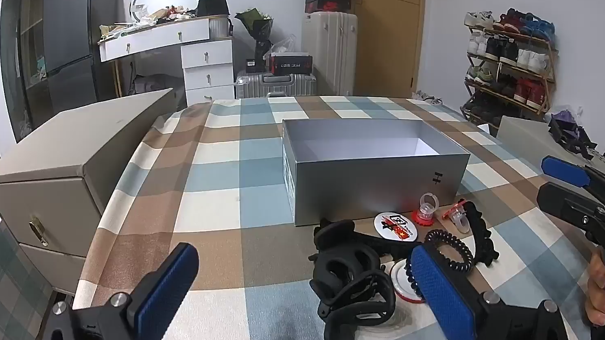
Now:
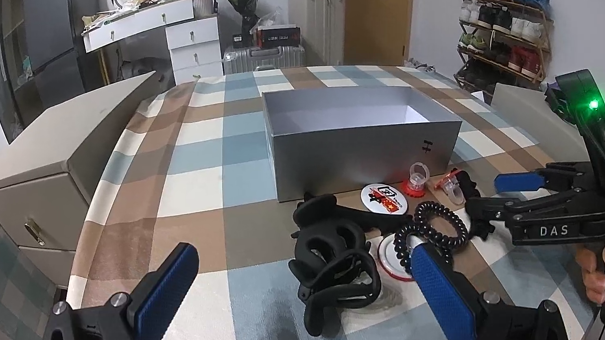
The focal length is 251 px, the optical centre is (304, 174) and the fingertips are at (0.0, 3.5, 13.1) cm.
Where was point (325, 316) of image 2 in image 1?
[341, 333]
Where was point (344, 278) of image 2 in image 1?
[360, 298]
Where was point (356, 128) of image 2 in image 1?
[370, 159]
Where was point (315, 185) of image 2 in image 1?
[331, 212]
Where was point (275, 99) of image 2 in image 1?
[295, 126]
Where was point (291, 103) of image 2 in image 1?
[309, 132]
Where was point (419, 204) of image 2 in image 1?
[429, 232]
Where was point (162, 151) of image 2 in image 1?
[179, 168]
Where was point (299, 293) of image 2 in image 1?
[319, 311]
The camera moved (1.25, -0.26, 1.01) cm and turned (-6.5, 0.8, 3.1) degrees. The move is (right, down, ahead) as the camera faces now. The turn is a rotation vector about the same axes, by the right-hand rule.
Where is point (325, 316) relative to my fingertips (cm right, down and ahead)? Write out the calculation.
Match in image 1: (341, 333)
Lens distortion: too large to triangulate
Depth by eye ≈ 13.5 cm
Right of the camera ≈ 1.3 cm
Down from the camera ≈ 8.6 cm
From the fingertips = (right, down, depth) - fingertips = (1.3, 8.6, 13.5) - (0.0, 3.5, 13.1) = (1.3, 5.1, 0.4) cm
Between the fingers? no
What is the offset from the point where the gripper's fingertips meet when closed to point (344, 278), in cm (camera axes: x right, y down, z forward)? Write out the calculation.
Match in image 1: (360, 298)
Lens distortion: too large to triangulate
Depth by eye ≈ 13.7 cm
Right of the camera ≈ 2.4 cm
Down from the camera ≈ 6.1 cm
From the fingertips = (right, down, depth) - fingertips = (2.4, 6.1, 13.7) - (0.0, 3.5, 13.1) = (2.4, 2.6, 0.6) cm
Between the fingers? no
